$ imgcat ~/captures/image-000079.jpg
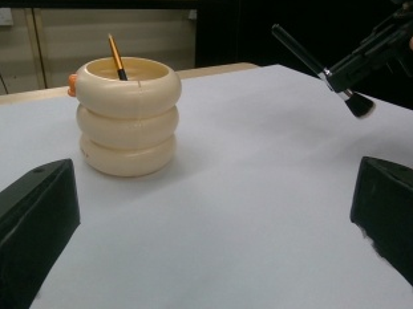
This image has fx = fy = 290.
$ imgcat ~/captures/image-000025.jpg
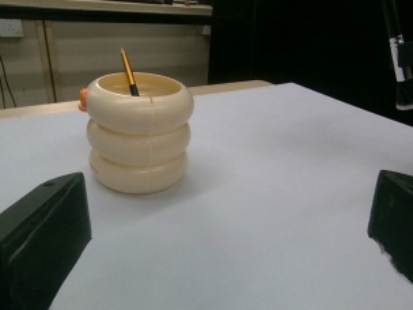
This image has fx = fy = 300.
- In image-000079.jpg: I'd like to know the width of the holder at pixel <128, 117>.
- 9.8 cm
